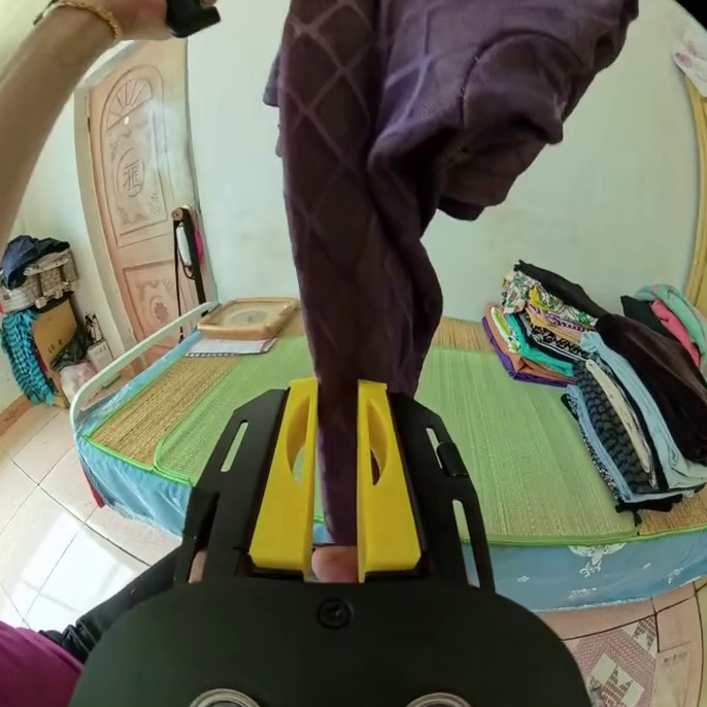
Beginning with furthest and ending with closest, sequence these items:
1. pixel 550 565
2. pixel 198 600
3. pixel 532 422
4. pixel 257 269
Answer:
1. pixel 257 269
2. pixel 532 422
3. pixel 550 565
4. pixel 198 600

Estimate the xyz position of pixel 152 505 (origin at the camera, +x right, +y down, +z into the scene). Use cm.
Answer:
(-55.8, 40.6, 60.6)

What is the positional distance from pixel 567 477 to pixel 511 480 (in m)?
0.157

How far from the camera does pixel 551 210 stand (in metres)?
1.004

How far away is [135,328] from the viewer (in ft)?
6.034

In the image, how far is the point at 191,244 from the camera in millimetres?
1349

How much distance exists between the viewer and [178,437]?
2.145 ft

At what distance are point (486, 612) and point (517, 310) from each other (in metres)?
1.064

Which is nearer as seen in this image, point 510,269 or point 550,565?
point 550,565

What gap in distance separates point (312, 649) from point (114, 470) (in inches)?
36.34

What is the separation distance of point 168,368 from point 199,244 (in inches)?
30.90

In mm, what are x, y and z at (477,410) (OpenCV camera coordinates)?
(350, 152, 762)

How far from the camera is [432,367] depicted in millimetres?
962

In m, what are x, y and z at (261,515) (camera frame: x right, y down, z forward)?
(-0.023, 0.039, 0.062)

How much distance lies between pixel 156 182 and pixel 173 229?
319mm

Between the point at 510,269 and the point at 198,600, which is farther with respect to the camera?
the point at 510,269

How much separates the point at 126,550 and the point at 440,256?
1875 millimetres

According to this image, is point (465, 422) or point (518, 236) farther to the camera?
point (518, 236)

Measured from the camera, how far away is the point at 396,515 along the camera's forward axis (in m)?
0.064

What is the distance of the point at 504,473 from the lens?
0.564 m

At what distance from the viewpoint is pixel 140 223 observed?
1.428 meters

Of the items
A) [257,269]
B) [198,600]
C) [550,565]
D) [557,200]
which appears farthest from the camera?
[257,269]

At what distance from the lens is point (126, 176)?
4.250 feet
